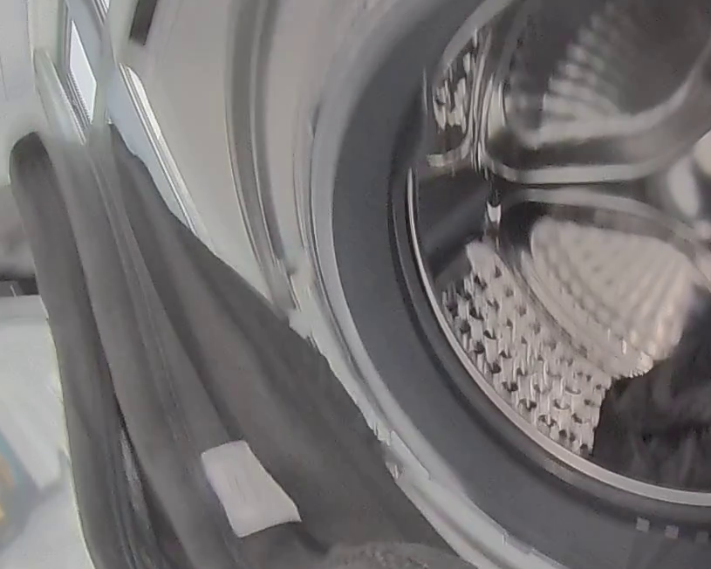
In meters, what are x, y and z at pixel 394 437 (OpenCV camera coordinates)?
(0.026, 0.109, 0.311)

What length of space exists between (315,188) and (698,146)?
312 millimetres

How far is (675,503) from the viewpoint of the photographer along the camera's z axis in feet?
0.720

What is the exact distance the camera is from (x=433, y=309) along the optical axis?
324mm

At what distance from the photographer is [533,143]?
445 mm

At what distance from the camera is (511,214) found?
509mm

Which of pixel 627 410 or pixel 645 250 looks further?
pixel 645 250

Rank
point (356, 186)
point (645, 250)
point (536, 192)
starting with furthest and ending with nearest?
point (536, 192) > point (645, 250) > point (356, 186)

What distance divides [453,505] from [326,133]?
26.7 centimetres

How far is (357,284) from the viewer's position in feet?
0.897

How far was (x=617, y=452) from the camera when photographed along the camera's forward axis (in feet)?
1.020

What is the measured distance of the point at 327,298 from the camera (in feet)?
0.956

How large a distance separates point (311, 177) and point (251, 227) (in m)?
0.094

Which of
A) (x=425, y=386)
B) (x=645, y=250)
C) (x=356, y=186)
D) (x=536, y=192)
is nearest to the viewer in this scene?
(x=356, y=186)

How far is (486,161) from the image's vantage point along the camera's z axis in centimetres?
48.8

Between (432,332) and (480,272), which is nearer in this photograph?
(432,332)

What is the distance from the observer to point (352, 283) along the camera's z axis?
27.1 cm

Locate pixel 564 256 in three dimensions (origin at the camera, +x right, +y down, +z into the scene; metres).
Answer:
(0.234, -0.037, 0.479)

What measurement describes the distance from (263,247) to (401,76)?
171 millimetres

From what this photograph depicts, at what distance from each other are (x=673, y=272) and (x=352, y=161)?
34.3cm

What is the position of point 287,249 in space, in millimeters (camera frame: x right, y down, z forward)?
(-45, -24, 308)

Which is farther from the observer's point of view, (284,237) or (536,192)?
(536,192)

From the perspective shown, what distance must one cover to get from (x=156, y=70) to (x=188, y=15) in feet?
0.278
